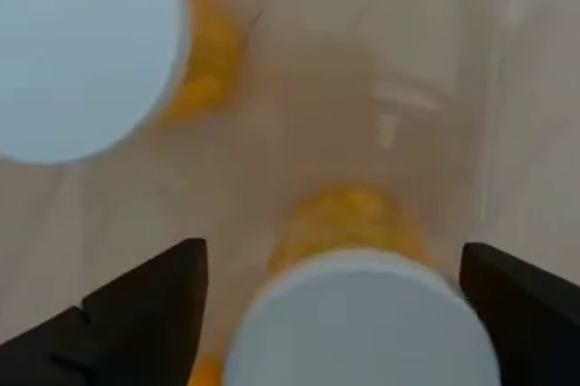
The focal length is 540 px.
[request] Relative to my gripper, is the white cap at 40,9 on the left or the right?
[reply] left
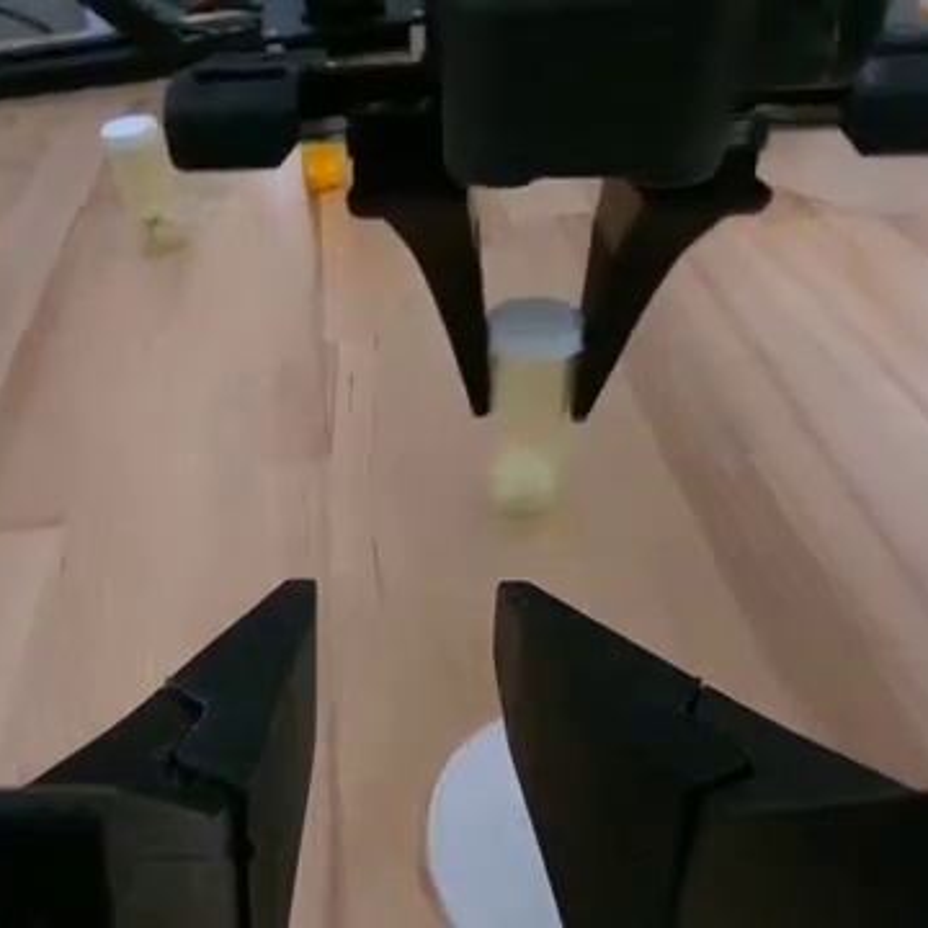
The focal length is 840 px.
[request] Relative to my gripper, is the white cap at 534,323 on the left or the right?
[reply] right
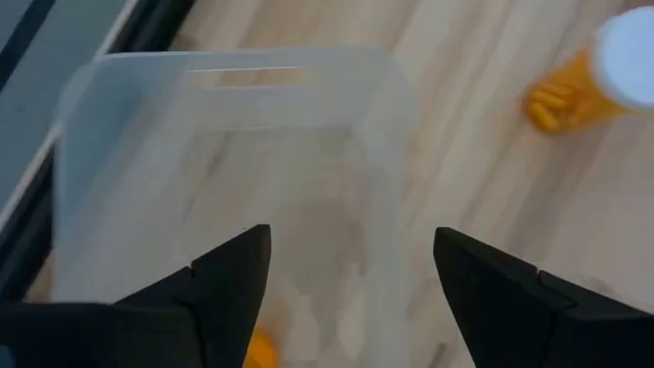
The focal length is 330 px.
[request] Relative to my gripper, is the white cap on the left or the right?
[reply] right
